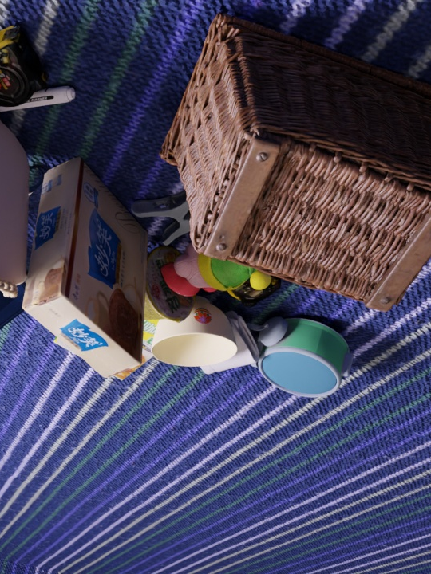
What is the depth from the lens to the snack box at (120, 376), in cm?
110.9
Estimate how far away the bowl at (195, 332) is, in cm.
101.9
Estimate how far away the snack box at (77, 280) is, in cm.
84.2
